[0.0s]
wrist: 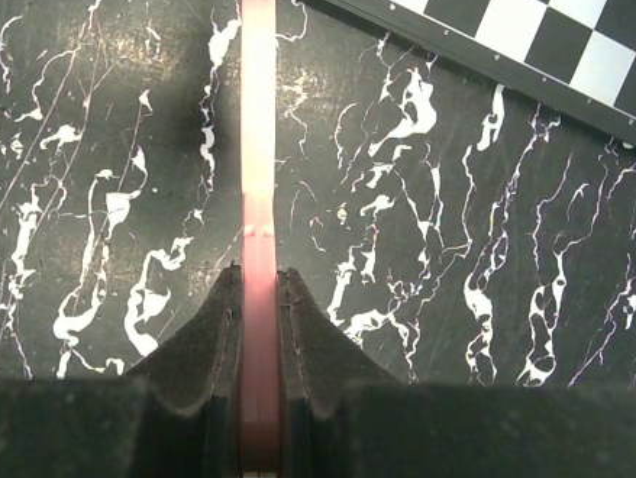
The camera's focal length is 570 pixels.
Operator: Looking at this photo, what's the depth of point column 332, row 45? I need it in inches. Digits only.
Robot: 12.8
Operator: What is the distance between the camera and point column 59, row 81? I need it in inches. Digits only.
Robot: 11.3
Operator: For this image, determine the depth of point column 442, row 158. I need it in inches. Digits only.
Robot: 14.3
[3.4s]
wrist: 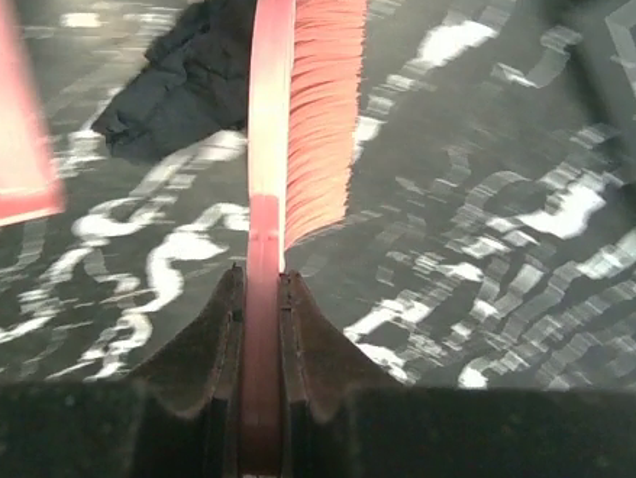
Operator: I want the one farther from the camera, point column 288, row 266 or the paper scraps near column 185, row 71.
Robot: point column 288, row 266
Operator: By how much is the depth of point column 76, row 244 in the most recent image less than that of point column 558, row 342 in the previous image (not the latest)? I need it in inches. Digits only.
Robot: 6.0
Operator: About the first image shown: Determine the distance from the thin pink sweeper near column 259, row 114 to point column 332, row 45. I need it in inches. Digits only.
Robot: 7.6
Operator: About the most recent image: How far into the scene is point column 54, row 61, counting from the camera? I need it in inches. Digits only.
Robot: 8.7
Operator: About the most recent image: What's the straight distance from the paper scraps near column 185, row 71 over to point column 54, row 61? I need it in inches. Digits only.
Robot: 2.1
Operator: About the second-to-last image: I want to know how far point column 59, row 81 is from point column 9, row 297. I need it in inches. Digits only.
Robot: 4.9
